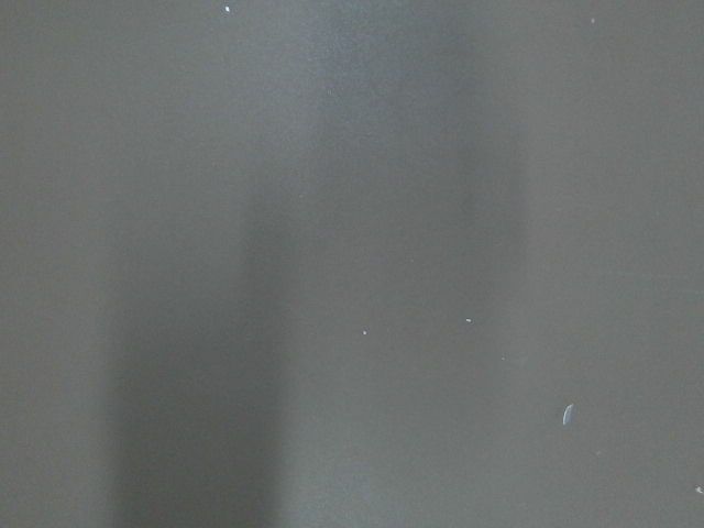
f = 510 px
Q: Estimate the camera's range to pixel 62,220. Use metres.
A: 0.301 m.
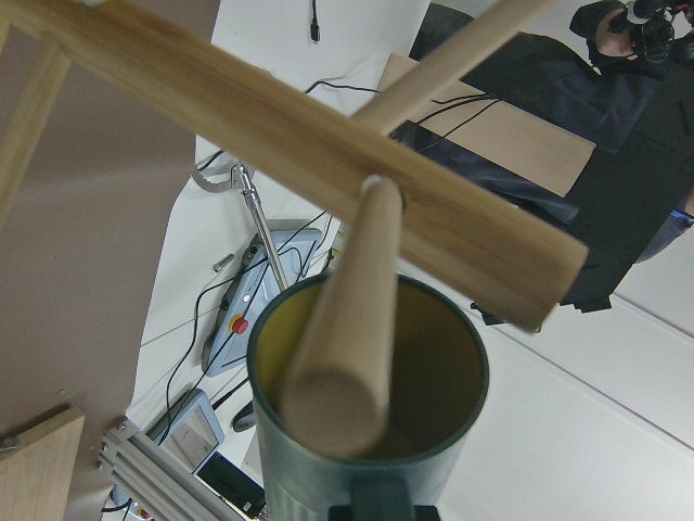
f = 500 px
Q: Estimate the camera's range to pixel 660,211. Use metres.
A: 0.791 m.
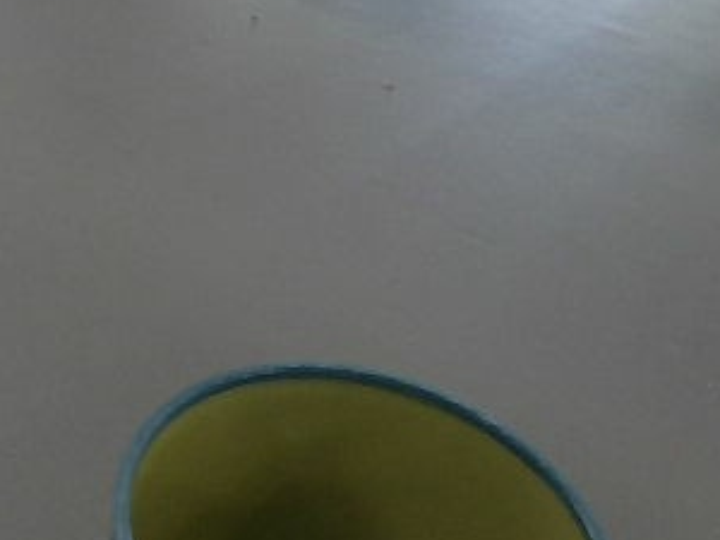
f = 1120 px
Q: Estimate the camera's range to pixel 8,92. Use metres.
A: 0.482 m.
